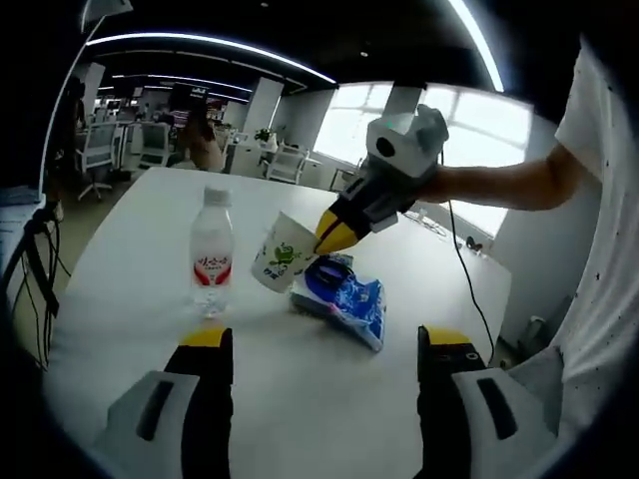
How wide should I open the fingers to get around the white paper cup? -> approx. 5.4 cm
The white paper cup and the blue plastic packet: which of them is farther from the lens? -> the blue plastic packet
